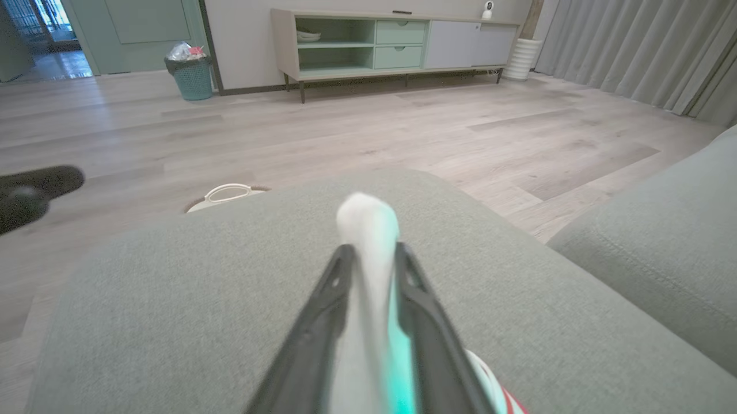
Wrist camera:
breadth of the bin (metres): 0.21
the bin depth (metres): 1.70
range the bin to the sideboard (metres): 1.36
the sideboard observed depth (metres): 1.95
